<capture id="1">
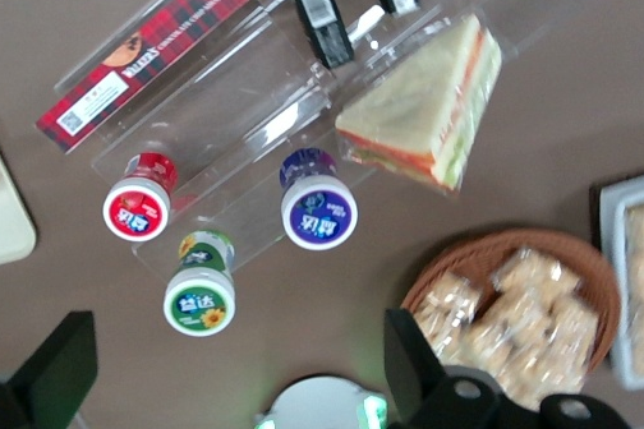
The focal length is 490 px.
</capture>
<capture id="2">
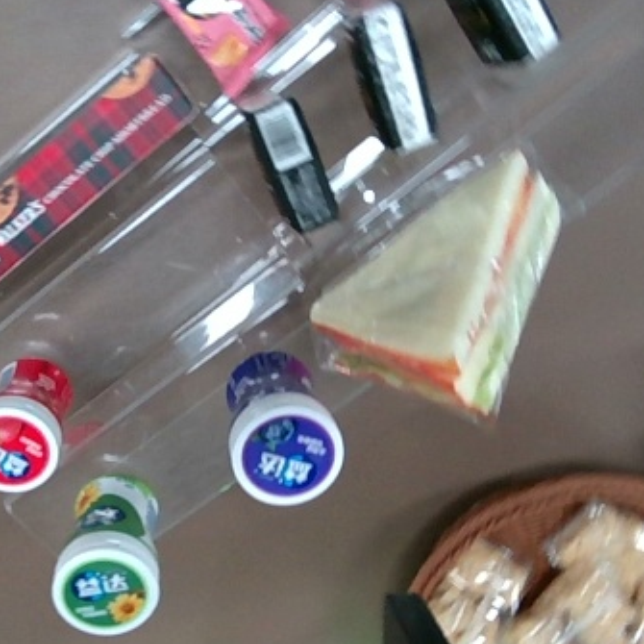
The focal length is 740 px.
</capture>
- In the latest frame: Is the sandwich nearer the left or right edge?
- right
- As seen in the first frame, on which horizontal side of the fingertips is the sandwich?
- right
